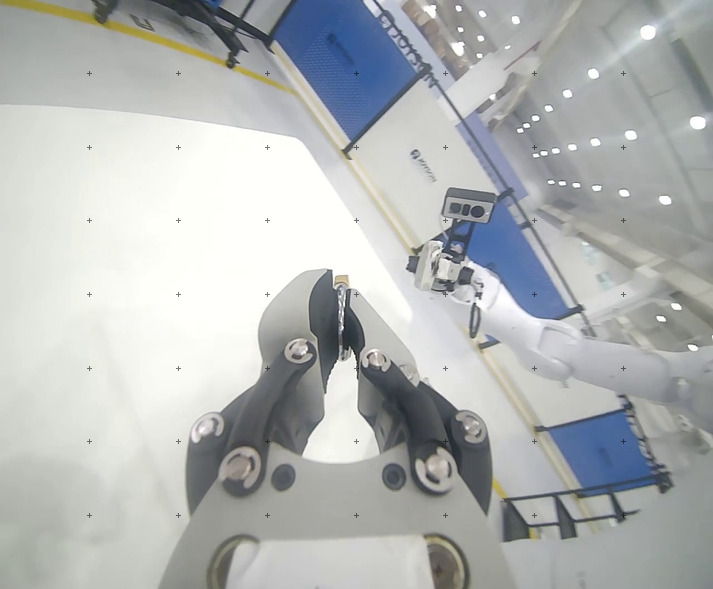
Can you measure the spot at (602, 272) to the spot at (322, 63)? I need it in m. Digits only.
5.23

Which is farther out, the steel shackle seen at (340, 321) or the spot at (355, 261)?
spot at (355, 261)

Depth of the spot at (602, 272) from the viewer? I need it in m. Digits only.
4.22

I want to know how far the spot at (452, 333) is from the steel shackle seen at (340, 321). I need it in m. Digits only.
3.20

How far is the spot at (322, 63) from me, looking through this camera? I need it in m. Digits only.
2.77

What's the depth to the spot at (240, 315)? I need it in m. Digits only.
0.34

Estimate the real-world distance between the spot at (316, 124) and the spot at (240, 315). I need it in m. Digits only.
3.26

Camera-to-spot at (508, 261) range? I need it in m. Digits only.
2.91

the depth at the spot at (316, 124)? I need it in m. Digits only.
2.95

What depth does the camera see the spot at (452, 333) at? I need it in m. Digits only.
3.05

